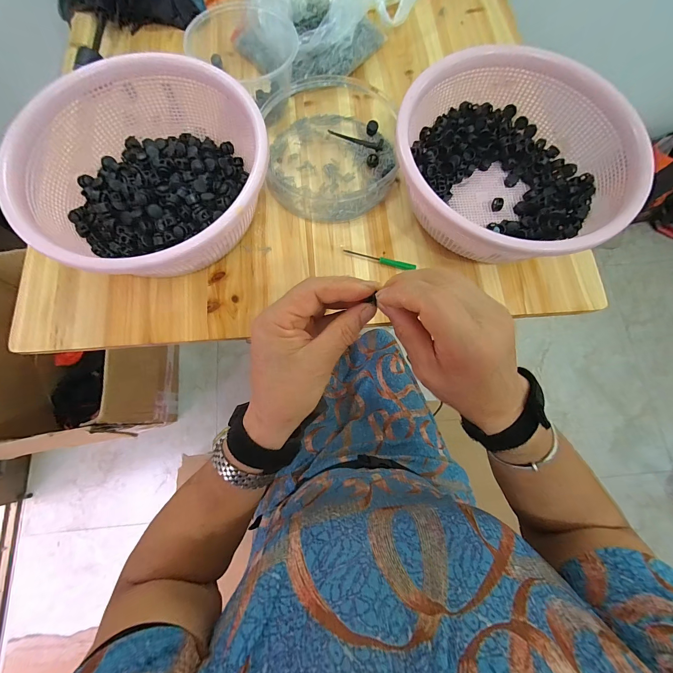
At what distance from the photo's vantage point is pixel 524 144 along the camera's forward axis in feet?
1.431

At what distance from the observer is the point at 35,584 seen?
3.188ft

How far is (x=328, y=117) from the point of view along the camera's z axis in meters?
0.473

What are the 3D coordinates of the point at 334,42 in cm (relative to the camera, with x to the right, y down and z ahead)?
(-0.2, -43.9, 45.4)

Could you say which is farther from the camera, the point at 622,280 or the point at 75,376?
the point at 622,280

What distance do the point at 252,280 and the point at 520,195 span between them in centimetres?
39.7

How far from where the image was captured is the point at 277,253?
1.358 ft

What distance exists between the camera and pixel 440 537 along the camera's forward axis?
22.5 centimetres

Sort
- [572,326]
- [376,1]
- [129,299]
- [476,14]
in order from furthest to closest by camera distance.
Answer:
[572,326] > [476,14] > [376,1] > [129,299]

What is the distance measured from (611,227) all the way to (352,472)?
1.321 feet

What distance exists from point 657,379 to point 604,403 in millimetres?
225

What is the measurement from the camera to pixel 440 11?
0.545m

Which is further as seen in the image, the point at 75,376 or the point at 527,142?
the point at 75,376

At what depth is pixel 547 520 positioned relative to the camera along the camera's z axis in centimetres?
27.3

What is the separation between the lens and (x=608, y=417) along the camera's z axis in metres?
1.165

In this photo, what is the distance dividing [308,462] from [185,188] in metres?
0.428

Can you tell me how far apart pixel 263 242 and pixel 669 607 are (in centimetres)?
48.6

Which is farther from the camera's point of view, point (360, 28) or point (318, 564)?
point (360, 28)

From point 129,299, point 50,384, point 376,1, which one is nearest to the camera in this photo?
point 129,299

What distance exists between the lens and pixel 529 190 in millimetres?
434

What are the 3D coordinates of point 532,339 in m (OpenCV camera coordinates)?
(0.765, 0.010, 1.185)

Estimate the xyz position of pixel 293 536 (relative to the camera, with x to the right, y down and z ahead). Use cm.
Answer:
(-3.2, 14.9, 22.6)

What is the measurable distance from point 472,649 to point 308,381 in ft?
0.544
